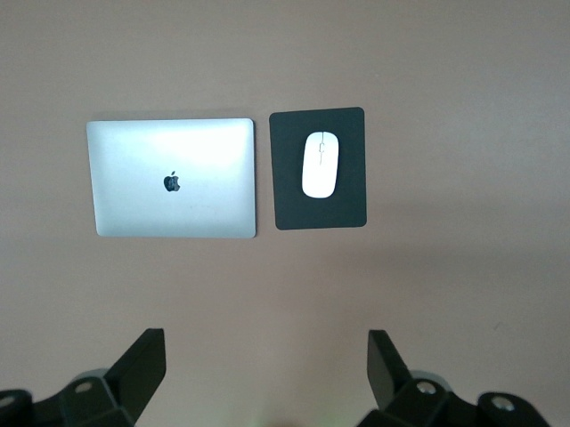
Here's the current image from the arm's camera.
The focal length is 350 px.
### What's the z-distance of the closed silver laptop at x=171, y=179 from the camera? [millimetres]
About 623 mm

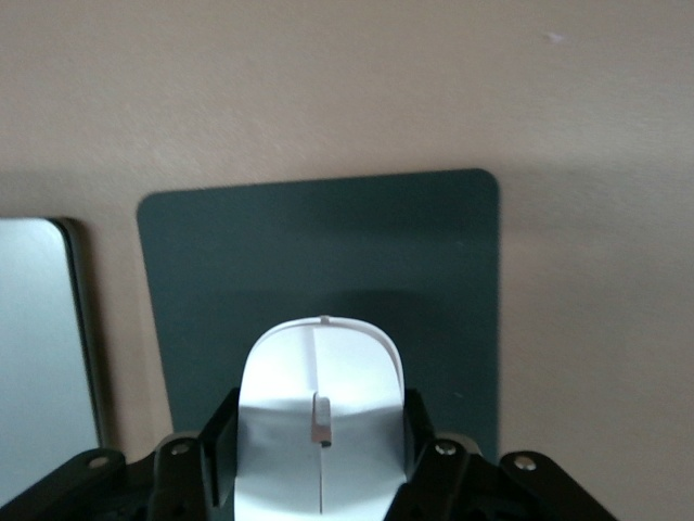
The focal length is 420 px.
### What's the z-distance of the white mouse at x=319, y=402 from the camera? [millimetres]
About 139 mm

